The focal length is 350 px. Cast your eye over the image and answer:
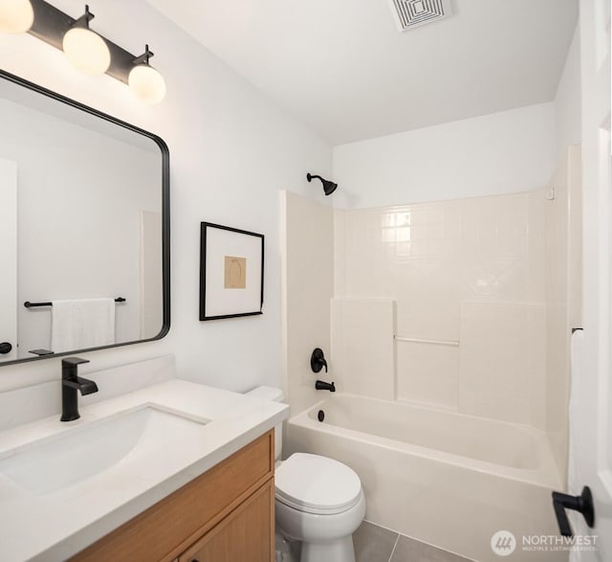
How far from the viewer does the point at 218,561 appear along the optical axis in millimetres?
930

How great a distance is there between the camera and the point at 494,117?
7.89 feet

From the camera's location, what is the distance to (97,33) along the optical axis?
48.7 inches

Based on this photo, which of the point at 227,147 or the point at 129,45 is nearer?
the point at 129,45

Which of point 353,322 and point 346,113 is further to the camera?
point 353,322

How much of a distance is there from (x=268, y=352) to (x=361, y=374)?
3.23ft

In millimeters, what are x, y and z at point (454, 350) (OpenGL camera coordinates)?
(1076, -505, -2500)

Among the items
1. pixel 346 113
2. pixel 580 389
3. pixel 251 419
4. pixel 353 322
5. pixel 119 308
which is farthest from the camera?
pixel 353 322

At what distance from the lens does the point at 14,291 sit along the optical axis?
3.37ft

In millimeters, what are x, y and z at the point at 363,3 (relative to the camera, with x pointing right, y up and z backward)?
(241, 1154, -1438)

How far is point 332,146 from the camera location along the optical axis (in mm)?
2967

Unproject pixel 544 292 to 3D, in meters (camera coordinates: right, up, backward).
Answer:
(1.54, -0.07, -2.22)

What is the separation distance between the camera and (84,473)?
39.1 inches

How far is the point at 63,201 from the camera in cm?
114

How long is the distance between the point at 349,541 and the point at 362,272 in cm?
182

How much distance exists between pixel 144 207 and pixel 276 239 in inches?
38.2

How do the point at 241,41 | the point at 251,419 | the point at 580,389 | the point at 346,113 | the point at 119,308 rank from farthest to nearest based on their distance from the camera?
the point at 346,113 > the point at 241,41 > the point at 119,308 > the point at 251,419 > the point at 580,389

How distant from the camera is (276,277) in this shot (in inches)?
88.4

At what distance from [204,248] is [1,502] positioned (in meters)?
1.17

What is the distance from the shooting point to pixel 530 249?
229 cm

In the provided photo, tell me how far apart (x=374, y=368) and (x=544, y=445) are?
1147 mm

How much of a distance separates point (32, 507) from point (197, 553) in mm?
418
